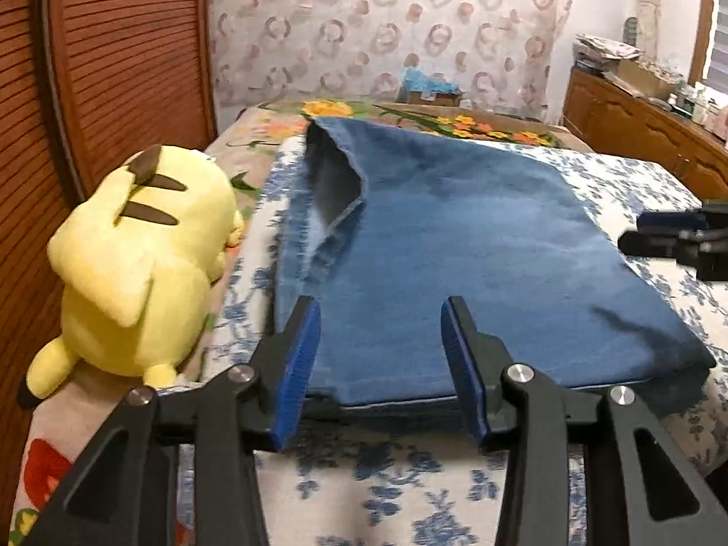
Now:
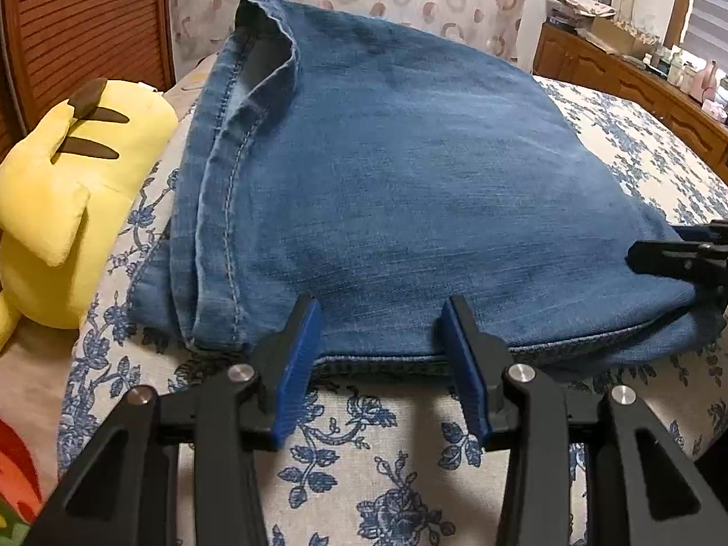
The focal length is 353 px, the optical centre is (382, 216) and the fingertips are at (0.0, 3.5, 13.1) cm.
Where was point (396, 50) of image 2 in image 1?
[443, 163]
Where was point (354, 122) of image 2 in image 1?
[410, 235]
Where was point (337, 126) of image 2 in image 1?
[397, 239]
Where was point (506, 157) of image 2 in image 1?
[532, 263]
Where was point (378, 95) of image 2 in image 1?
[429, 207]
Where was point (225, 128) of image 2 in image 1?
[314, 253]
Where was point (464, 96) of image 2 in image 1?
[499, 202]
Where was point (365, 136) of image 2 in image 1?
[419, 248]
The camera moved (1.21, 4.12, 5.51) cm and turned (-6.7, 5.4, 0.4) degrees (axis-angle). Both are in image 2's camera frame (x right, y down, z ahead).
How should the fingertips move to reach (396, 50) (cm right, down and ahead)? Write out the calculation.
Same point in image 1: (443, 163)
Lens distortion: too large to triangulate
Estimated depth ≈ 23.3 cm
Right of the camera ≈ 1.0 cm
Down from the camera ≈ -11.9 cm
From the fingertips = (right, down, depth) - fingertips = (1.0, -11.9, 23.3) - (0.0, 3.5, 13.1) = (1.0, -15.4, 10.2) cm
If I closed now, would that point be between the fingertips? no
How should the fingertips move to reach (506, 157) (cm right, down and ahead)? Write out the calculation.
Same point in image 1: (532, 263)
Lens distortion: too large to triangulate
Estimated depth ≈ 19.0 cm
Right of the camera ≈ 7.0 cm
Down from the camera ≈ -3.4 cm
From the fingertips = (right, down, depth) - fingertips = (7.0, -3.4, 19.0) - (0.0, 3.5, 13.1) = (7.0, -6.9, 5.9) cm
If I closed now, would that point be between the fingertips? no
